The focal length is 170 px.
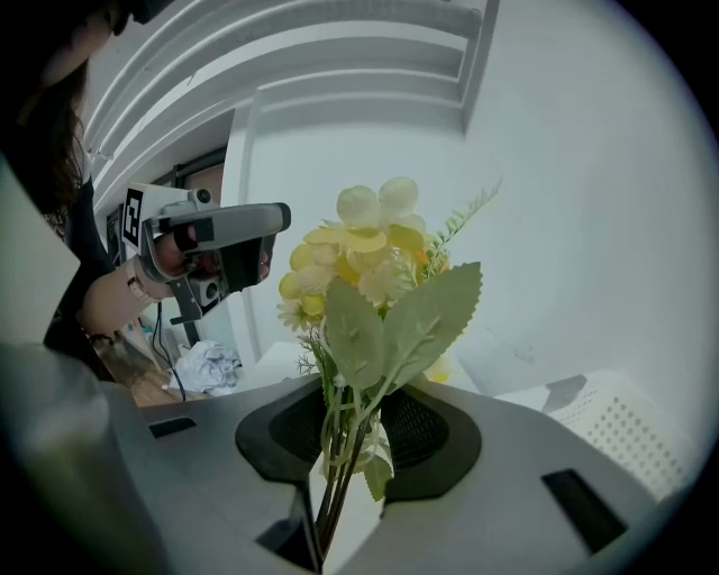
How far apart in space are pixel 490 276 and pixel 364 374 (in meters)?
0.538

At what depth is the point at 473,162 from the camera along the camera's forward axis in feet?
1.664

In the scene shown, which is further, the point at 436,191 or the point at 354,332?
the point at 436,191

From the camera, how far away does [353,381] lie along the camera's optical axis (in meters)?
0.077

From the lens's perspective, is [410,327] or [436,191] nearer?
[410,327]

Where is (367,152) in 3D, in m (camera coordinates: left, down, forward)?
(-0.028, -0.530, 0.562)

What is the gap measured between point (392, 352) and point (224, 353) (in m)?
1.645

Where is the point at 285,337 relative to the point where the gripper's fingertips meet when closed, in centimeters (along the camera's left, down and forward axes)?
(36.1, 19.4, 67.0)

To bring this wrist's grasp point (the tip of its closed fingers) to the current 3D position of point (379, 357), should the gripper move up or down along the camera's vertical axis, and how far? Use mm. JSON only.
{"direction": "up", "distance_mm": 19}

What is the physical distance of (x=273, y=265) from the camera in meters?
0.700

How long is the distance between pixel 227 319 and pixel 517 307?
5.315ft

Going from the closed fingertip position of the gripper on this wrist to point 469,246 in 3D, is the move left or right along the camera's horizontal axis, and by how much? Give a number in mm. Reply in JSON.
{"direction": "right", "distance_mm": 390}

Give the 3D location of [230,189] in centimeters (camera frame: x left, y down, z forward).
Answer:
(57.6, -43.5, 58.2)

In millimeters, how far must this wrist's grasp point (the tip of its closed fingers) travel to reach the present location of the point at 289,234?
687

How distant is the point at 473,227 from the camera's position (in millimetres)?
513

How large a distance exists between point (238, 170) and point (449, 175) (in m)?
0.888

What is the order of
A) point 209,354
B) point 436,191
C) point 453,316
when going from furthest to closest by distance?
point 209,354
point 436,191
point 453,316

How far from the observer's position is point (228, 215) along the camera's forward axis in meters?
0.108

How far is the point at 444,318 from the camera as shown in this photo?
2.96 inches

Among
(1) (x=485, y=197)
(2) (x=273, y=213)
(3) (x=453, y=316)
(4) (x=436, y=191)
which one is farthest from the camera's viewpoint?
(4) (x=436, y=191)

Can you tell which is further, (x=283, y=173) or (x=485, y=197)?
(x=283, y=173)

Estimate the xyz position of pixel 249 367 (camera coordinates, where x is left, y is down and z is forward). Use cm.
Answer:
(62.8, 45.7, 81.0)

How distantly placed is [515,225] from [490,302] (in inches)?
9.65

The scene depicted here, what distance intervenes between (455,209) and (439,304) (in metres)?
0.676

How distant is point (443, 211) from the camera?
1.921ft

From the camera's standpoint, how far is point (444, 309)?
7.6cm

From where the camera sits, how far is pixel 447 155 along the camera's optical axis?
53.2 cm
